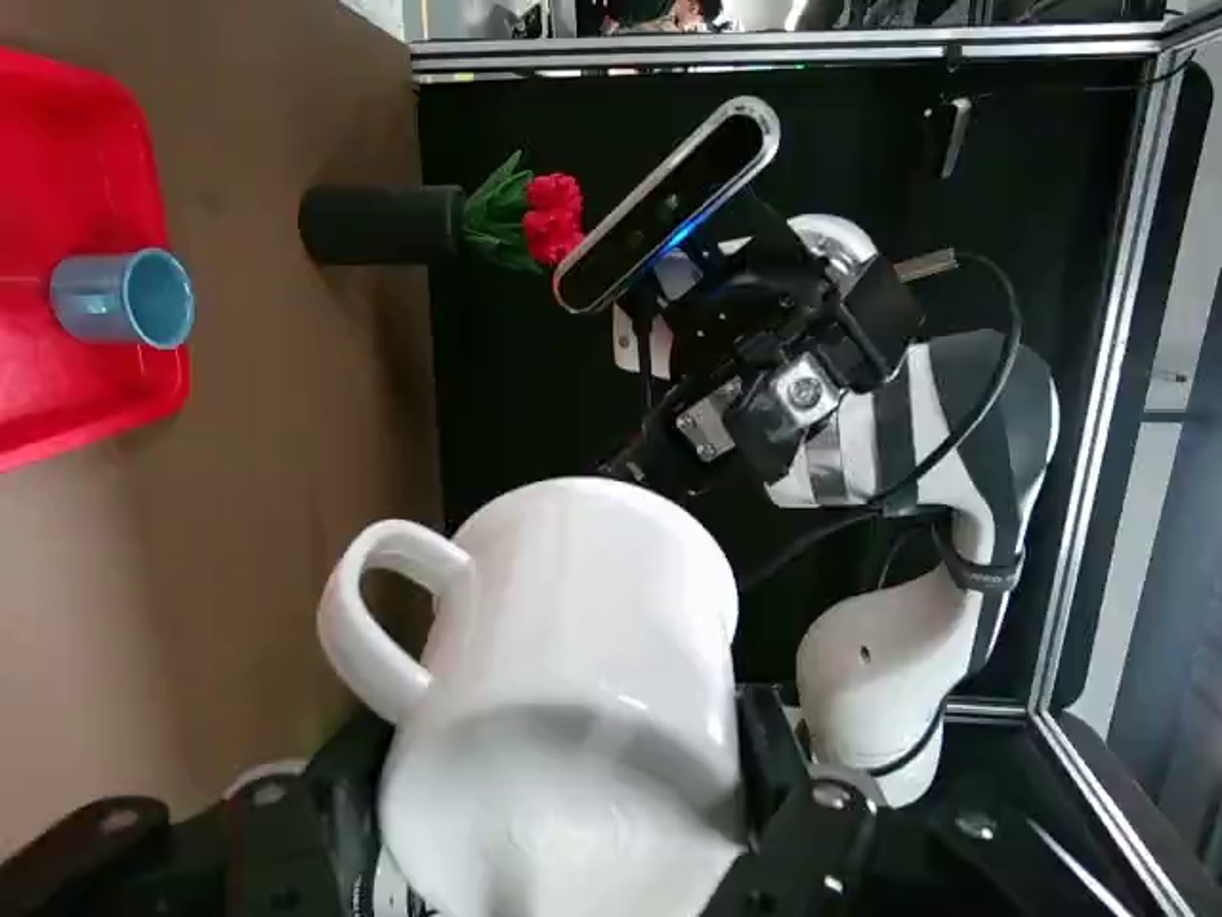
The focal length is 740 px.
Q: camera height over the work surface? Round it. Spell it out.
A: forty-eight centimetres
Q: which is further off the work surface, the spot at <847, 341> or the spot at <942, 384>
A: the spot at <942, 384>
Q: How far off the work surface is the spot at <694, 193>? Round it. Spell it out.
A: forty-eight centimetres
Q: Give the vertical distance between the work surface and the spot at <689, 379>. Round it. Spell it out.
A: forty-eight centimetres
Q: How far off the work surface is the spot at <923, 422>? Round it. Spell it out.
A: sixty-two centimetres
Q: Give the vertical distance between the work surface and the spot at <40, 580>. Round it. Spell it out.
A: zero centimetres
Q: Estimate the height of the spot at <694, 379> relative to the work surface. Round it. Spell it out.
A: forty-eight centimetres
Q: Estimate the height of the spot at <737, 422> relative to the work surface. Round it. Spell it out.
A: fifty centimetres
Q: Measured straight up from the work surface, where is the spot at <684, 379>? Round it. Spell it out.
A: forty-eight centimetres
